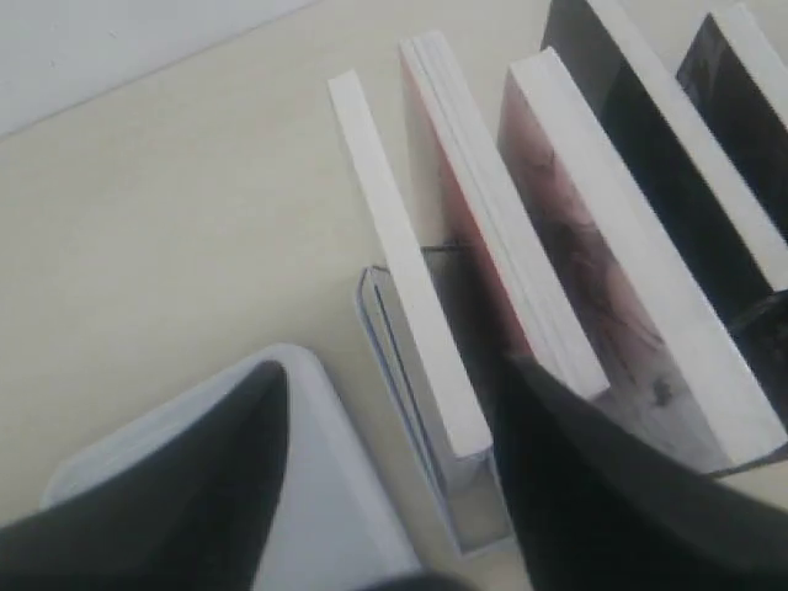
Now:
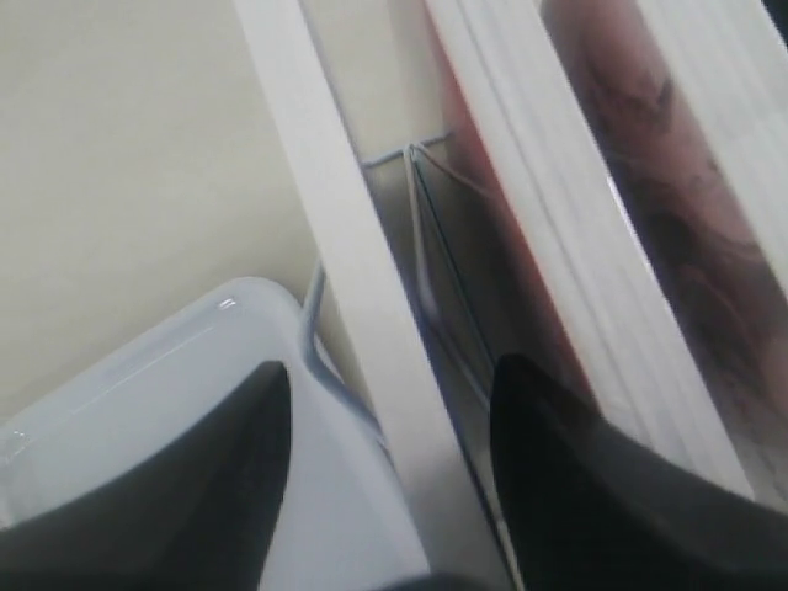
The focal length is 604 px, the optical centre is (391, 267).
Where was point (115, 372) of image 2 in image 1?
[166, 418]
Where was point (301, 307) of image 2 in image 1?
[324, 367]
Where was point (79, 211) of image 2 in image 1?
[154, 291]
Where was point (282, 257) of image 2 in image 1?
[312, 329]
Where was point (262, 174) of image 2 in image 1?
[301, 267]
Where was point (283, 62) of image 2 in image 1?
[363, 140]
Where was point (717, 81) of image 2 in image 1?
[574, 151]
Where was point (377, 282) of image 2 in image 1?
[408, 241]
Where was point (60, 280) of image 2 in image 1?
[131, 343]
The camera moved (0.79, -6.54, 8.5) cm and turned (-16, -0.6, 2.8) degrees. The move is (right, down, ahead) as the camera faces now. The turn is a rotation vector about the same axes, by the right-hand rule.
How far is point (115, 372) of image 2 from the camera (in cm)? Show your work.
In image 1: (166, 418)
Lens distortion: small
With the camera's turn undone = (166, 418) rotated by (16, 0.6, -2.8) degrees = (183, 256)
Disparity in y = 256 - 372 = -116 px
Pixels from centre = 256 - 267 = -11 px
Depth = (focal length · move down - pixels from centre · move ahead) / disparity = (604 · (-6.54) - (-11) · 8.5) / (-116) = (-3950.16 - (-93.5)) / (-116) = -3856.66 / (-116) = 33.2 cm
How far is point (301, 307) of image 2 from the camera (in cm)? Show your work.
In image 1: (324, 367)
Lens distortion: small
With the camera's turn undone = (324, 367) rotated by (16, 0.6, -2.8) degrees = (332, 200)
Disparity in y = 200 - 307 = -107 px
Pixels from centre = 200 - 267 = -67 px
Depth = (focal length · move down - pixels from centre · move ahead) / disparity = (604 · (-6.54) - (-67) · 8.5) / (-107) = (-3950.16 - (-569.5)) / (-107) = -3380.66 / (-107) = 31.6 cm
